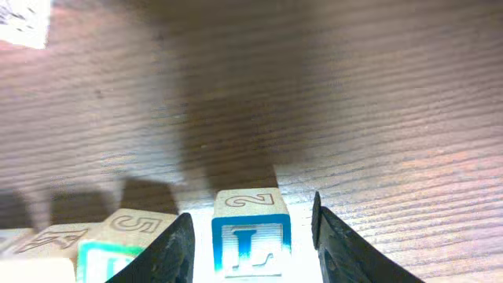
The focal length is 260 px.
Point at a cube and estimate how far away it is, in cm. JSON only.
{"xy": [250, 223], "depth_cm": 9.3}
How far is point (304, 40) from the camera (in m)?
0.12
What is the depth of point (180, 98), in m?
0.12
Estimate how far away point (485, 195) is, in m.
0.13
